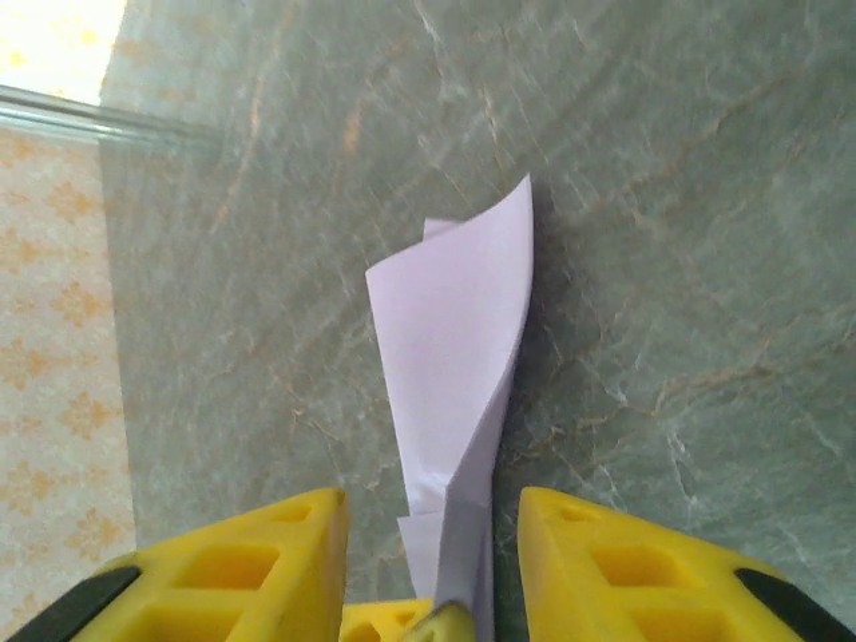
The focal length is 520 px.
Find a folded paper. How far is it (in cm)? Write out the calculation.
Position in the image: (462, 335)
Edge pixels: (449, 221), (449, 599)
Apparent span = 599 - 221 = 378 px
Actual span ≈ 12.7 cm
Depth = focal length * actual span / apparent span = 520 * 12.7 / 378 = 17.5 cm
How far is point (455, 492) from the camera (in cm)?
17.0
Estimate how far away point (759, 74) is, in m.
0.118
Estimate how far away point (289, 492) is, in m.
0.300
